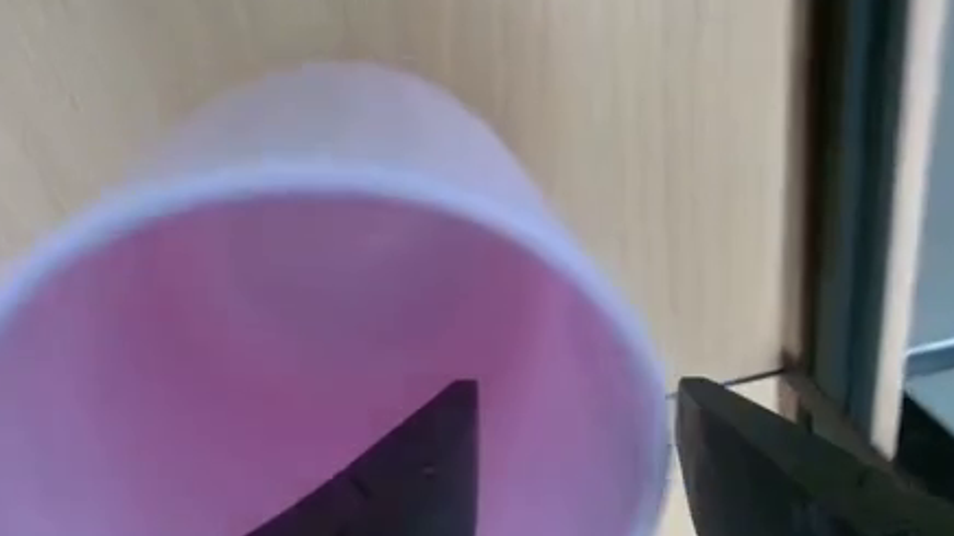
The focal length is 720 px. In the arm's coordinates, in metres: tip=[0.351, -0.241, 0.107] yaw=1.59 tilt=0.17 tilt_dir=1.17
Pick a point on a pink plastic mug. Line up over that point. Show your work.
Pink plastic mug: at (335, 265)
Spot straight below the gripper: (511, 246)
Gap right in the picture ≈ -0.042 m
Gap up in the picture ≈ -0.005 m
Picture right, in the arm's axes = (cos(yaw), sin(yaw)) = (cos(1.59), sin(1.59)) = (-0.019, 1.000)
Picture up, in the arm's axes = (-sin(yaw), cos(yaw)) = (-1.000, -0.019)
Move = gap right * picture right + gap up * picture up = -0.042 * (-0.019, 1.000) + (-0.005) * (-1.000, -0.019) = (0.006, -0.042) m
New position = tip + move = (0.351, -0.241) + (0.006, -0.042) = (0.357, -0.283) m
Distance to move = sqrt(0.006^2 + (-0.042)^2) = 0.042 m
Lined up to begin with (within 0.02 m)? 0.042 >= 0.02, so no
